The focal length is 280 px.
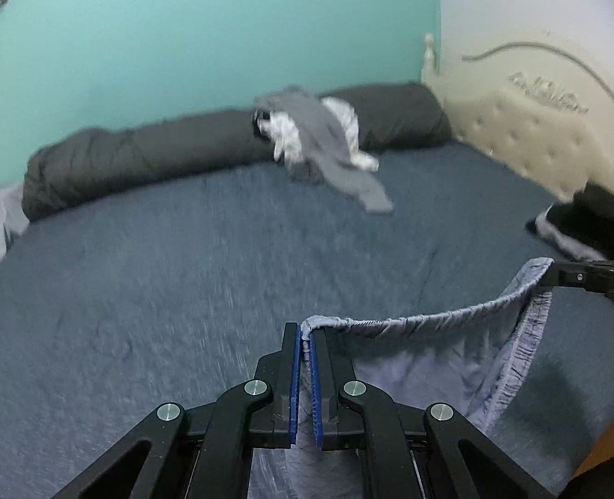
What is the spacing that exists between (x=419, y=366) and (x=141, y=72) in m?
1.324

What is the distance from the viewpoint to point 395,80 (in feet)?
4.009

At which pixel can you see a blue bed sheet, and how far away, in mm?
[164,288], 483 mm

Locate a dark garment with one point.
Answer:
(586, 219)

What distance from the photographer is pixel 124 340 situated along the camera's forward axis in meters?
0.375

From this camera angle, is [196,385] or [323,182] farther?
[323,182]

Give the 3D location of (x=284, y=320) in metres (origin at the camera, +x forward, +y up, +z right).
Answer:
(0.432, -0.111, -0.035)

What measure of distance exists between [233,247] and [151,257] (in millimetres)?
190

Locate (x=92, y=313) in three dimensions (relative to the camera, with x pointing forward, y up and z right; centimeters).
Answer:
(41.6, -11.8, -40.9)

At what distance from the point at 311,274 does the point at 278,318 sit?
118 millimetres

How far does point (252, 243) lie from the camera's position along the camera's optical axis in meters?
0.595

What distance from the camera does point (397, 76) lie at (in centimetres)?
121.3

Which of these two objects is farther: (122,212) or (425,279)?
(122,212)

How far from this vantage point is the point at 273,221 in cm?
66.7

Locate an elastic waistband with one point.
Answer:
(424, 324)

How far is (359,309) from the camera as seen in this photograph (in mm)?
451

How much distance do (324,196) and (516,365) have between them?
679mm

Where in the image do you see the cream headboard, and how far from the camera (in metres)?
(531, 127), 0.754 metres

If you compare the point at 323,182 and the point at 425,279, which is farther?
the point at 323,182

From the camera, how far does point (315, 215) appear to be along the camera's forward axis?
27.51 inches

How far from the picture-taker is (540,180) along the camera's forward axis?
0.790 metres

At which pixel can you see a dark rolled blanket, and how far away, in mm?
[141, 159], 794 mm
